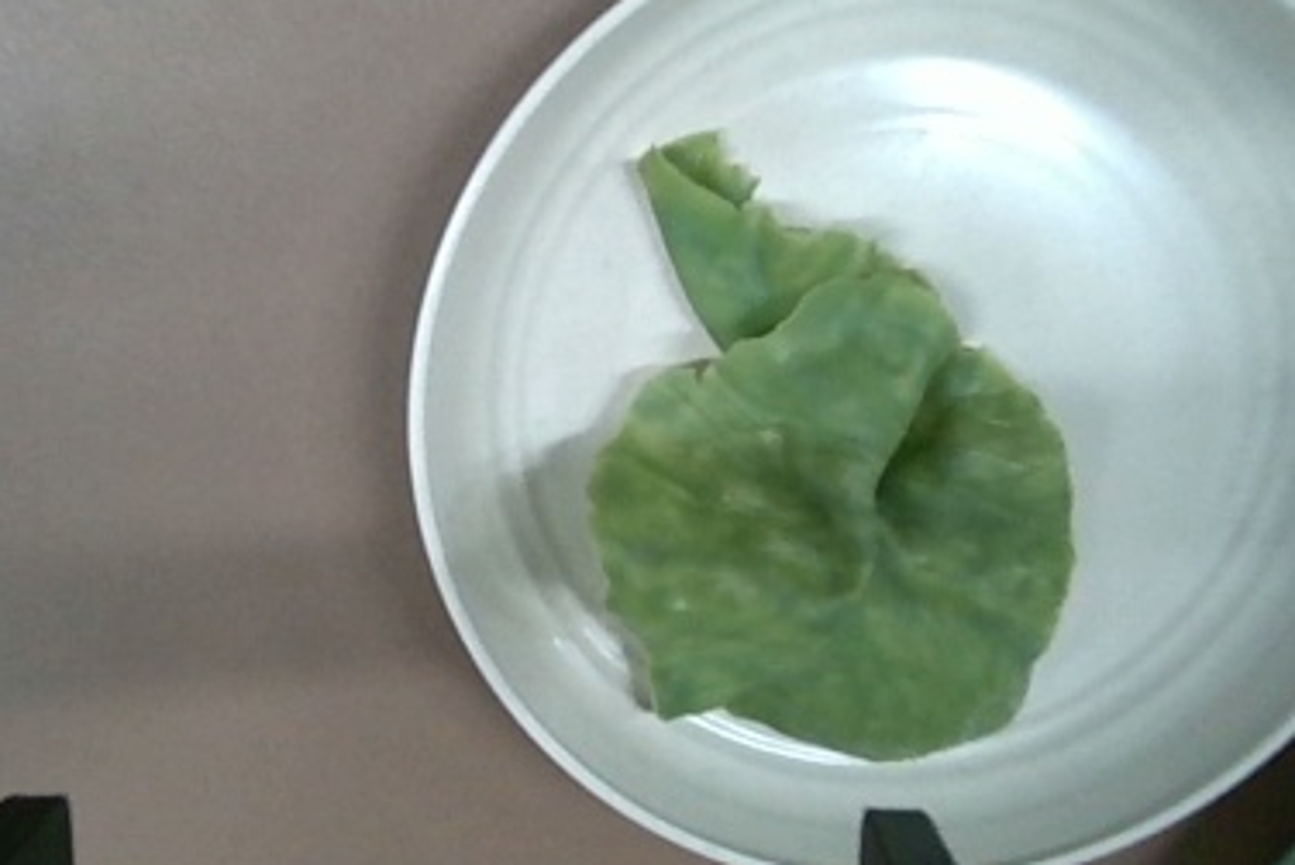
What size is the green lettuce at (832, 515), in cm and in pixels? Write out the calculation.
True size ≈ 10.3 cm
Endpoints: (797, 735), (876, 245)
Size in pixels = √((876 − 797)² + (735 − 245)²) = 496 px
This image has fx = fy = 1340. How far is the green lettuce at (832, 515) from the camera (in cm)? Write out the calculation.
Depth = focal length × true size / size in pixels = 1340 × 10.3 / 496 = 27.8 cm
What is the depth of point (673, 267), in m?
0.266
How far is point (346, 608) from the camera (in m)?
0.289
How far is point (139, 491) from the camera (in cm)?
28.2
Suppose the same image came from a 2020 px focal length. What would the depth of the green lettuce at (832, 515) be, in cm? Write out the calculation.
Depth = focal length × true size / size in pixels = 2020 × 10.3 / 496 = 41.9 cm
